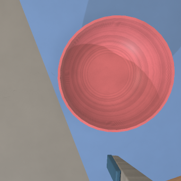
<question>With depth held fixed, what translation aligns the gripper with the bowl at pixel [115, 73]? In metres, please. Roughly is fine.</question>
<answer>right by 0.10 m, up by 0.01 m</answer>
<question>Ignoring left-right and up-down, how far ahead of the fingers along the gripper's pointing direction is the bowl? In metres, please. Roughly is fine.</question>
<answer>about 0.25 m</answer>
